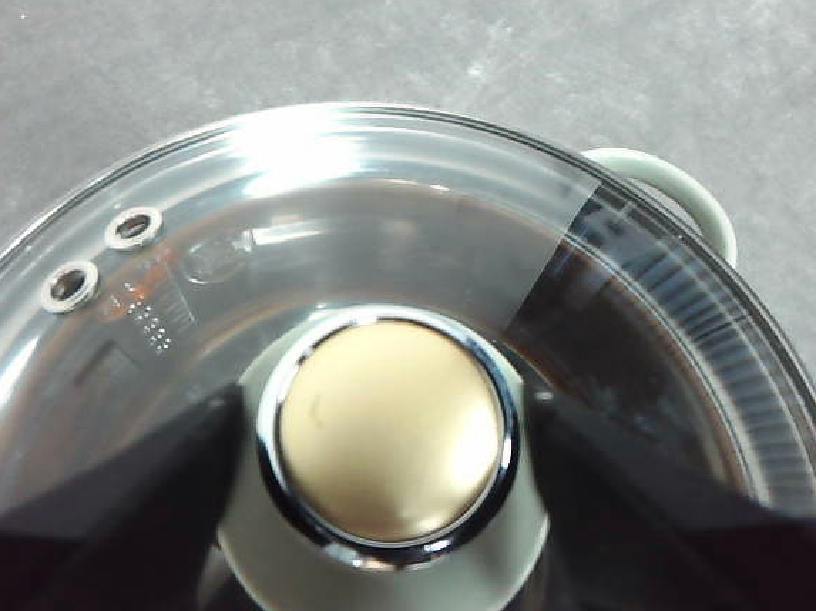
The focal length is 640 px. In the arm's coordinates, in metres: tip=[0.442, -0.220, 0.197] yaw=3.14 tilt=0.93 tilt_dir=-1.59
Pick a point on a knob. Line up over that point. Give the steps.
Knob: pixel (393, 426)
Spot straight below the gripper: (381, 401)
Error right in the image ≈ 0.002 m
Error up in the image ≈ -0.012 m
Image right, in the arm's axes = (cos(yaw), sin(yaw)) = (cos(3.14), sin(3.14)) = (-1.000, 0.002)
Image up, in the arm's axes = (-sin(yaw), cos(yaw)) = (-0.002, -1.000)
Move = error right × image right + error up × image up = 0.002 × (-1.000, 0.002) + (-0.012) × (-0.002, -1.000) = (-0.002, 0.012) m
Goal = tip + move = (0.442, -0.220) + (-0.002, 0.012) = (0.440, -0.208) m
Length of the move = √((-0.002)² + 0.012²) = 0.012 m
Already lined up (within 0.02 m)? 0.012 < 0.02, so yes
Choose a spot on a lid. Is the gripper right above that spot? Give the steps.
Lid: pixel (345, 212)
Spot straight below the gripper: (381, 401)
Error right in the image ≈ -0.011 m
Error up in the image ≈ 0.082 m
Image right, in the arm's axes = (cos(yaw), sin(yaw)) = (cos(3.14), sin(3.14)) = (-1.000, 0.002)
Image up, in the arm's axes = (-sin(yaw), cos(yaw)) = (-0.002, -1.000)
Move = error right × image right + error up × image up = -0.011 × (-1.000, 0.002) + 0.082 × (-0.002, -1.000) = (0.011, -0.082) m
Goal = tip + move = (0.442, -0.220) + (0.011, -0.082) = (0.453, -0.302) m
Length of the move = √(0.011² + (-0.082)²) = 0.083 m
Lined up (within 0.02 m)? 0.083 ≥ 0.02, so no
